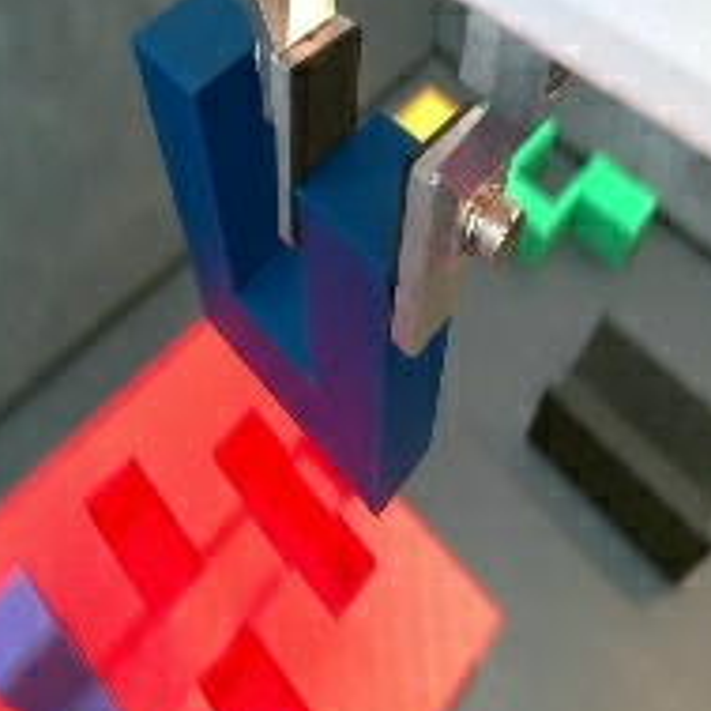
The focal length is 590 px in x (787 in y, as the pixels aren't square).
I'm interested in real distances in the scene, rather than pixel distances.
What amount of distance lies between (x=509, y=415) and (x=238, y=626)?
0.231 metres

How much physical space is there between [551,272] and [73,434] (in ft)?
1.282

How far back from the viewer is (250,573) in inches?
12.85

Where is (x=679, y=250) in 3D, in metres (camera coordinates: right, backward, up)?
(0.284, -0.530, 0.069)

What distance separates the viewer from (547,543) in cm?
39.5

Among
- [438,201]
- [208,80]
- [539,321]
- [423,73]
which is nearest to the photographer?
[438,201]

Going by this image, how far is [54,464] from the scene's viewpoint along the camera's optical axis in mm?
336

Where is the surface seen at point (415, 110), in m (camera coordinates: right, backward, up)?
(0.053, -0.535, 0.164)

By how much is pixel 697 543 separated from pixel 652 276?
0.212 meters

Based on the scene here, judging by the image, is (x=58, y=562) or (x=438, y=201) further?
(x=58, y=562)

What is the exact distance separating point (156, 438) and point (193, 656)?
10.0 cm

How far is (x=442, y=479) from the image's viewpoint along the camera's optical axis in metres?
0.412

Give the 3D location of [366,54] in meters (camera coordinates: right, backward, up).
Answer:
(0.011, -0.581, 0.220)

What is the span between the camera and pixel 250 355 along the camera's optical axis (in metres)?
0.241

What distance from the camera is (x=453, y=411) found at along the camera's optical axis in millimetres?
437

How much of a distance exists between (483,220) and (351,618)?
0.231 m

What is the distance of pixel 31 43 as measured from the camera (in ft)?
1.339

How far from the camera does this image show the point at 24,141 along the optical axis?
408mm

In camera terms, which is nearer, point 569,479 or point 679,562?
point 679,562

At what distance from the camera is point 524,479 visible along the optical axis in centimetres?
41.6

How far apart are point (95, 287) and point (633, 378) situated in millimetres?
402

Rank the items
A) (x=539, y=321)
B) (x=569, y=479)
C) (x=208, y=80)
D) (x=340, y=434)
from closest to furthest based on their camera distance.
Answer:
(x=208, y=80) → (x=340, y=434) → (x=569, y=479) → (x=539, y=321)
